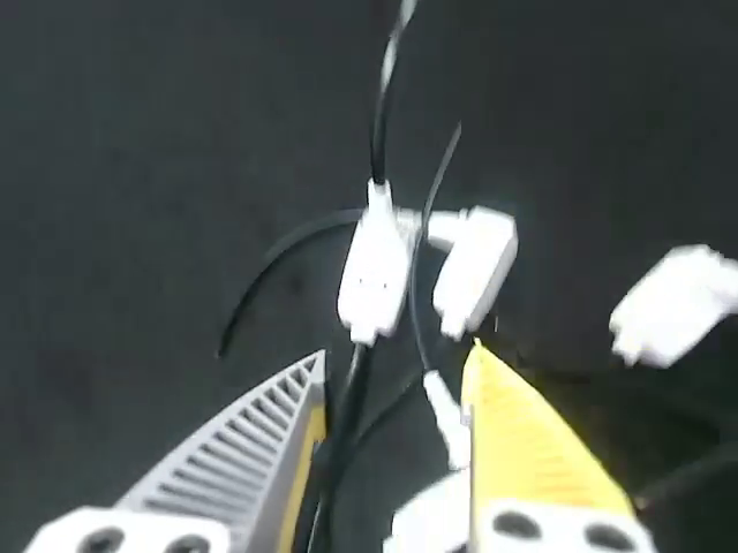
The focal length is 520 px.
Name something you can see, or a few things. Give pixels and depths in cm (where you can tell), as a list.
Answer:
- black cable [346, 421]
- plug [371, 271]: 24.7 cm

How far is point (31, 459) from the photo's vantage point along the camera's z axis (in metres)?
0.251

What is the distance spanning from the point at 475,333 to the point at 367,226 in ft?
0.244

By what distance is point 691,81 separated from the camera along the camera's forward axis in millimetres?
292

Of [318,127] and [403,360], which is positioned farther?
[318,127]

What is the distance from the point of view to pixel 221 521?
7.6 centimetres

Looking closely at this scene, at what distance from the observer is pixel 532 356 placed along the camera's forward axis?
0.810ft

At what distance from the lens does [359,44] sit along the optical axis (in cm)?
31.9

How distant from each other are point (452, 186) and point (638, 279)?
102 mm

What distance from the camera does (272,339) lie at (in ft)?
0.855

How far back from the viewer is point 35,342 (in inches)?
10.66

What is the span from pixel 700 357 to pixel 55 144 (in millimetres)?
361

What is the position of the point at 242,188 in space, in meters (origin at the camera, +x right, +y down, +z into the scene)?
(-0.063, -0.046, 0.292)

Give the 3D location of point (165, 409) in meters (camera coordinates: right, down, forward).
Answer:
(-0.092, 0.067, 0.253)

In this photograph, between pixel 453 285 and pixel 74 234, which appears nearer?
pixel 453 285

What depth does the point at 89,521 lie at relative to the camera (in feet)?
0.235

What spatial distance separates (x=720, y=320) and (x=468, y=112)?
16.3 centimetres

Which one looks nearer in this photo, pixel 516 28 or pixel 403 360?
pixel 403 360
